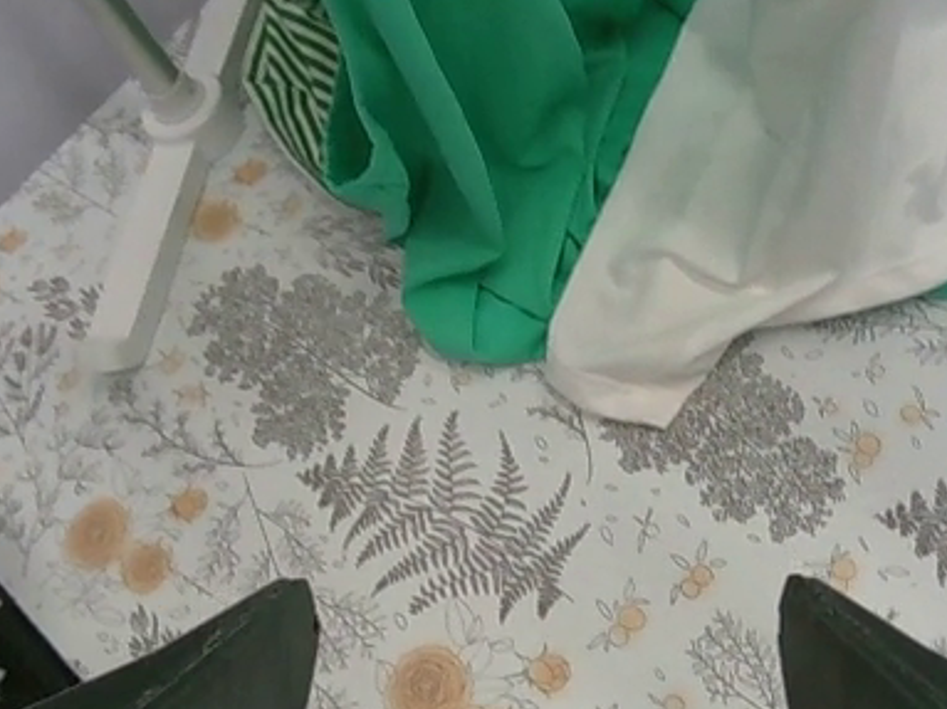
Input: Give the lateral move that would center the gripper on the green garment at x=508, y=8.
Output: 0.020 m to the left
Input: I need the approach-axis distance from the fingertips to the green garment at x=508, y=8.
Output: 0.330 m
